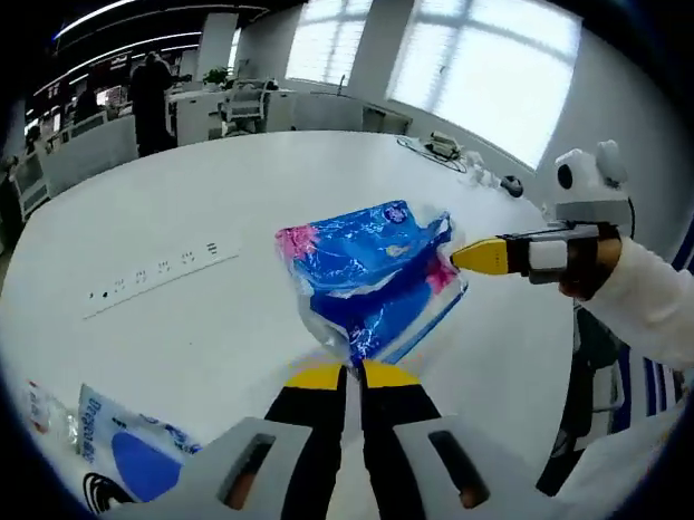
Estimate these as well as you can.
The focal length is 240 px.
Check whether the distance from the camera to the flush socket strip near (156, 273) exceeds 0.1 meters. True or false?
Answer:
True.
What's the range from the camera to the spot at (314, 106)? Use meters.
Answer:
1.099 meters.
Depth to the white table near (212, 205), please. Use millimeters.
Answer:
391 millimeters.
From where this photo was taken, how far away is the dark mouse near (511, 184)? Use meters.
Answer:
1.052 meters.
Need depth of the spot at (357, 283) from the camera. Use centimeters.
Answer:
14.1 centimeters.
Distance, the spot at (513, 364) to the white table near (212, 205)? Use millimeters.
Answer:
596 millimeters.
